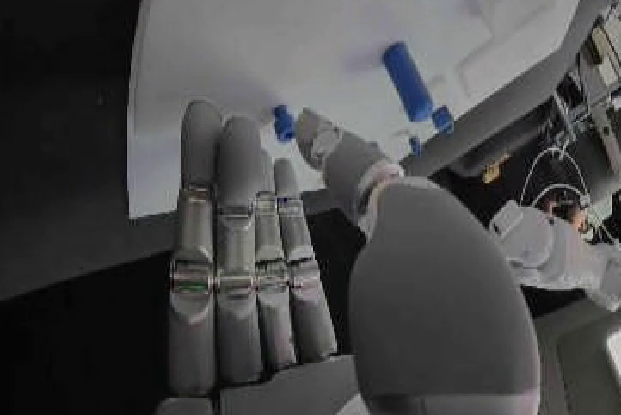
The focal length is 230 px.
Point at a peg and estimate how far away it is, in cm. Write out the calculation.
Location: (406, 81)
Edge pixels: (391, 45), (425, 120)
Span in the image = √((425 - 391)² + (120 - 45)²) = 82 px
Actual span ≈ 4.2 cm
Distance = focal length · actual span / span in the image = 230 · 4.2 / 82 = 11.8 cm
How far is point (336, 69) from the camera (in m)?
0.131
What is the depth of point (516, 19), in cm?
13.7
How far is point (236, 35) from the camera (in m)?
0.081
